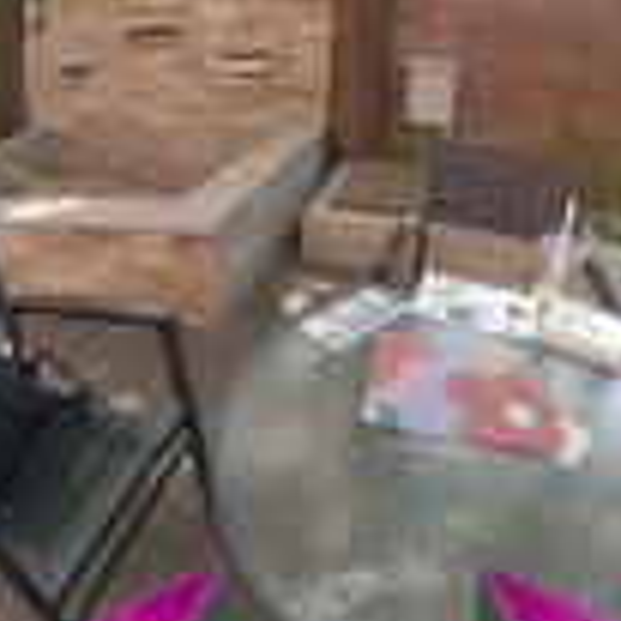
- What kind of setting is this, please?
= An outdoor patio.
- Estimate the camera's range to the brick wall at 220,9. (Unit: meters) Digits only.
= 3.08
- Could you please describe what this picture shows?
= A round glass-topped table holds a floral-patterned item, some papers and a clear cup with a straw, with metal chairs around it and stone-faced walls behind.
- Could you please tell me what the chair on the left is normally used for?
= It is normally used for sitting on.
